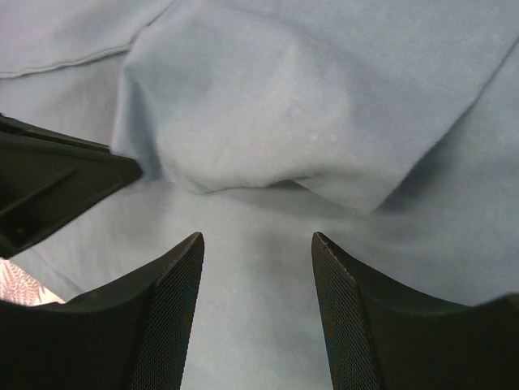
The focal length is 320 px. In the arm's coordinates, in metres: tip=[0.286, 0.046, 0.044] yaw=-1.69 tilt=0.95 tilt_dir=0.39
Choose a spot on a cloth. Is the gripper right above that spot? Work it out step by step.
Cloth: at (436, 227)
Where the gripper would land: (290, 229)
Offset right in the picture ~ 0.071 m
Offset up in the picture ~ 0.009 m
Picture right, in the arm's axes = (cos(yaw), sin(yaw)) = (cos(-1.69), sin(-1.69)) = (-0.119, -0.993)
Picture up, in the arm's axes = (-sin(yaw), cos(yaw)) = (0.993, -0.119)
Move = offset right * picture right + offset up * picture up = 0.071 * (-0.119, -0.993) + 0.009 * (0.993, -0.119) = (0.000, -0.072) m
Target = tip + move = (0.286, 0.046) + (0.000, -0.072) = (0.286, -0.026) m
Length of the move = sqrt(0.000**2 + (-0.072)**2) = 0.072 m
Lined up (within 0.02 m)? 0.072 >= 0.02, so no
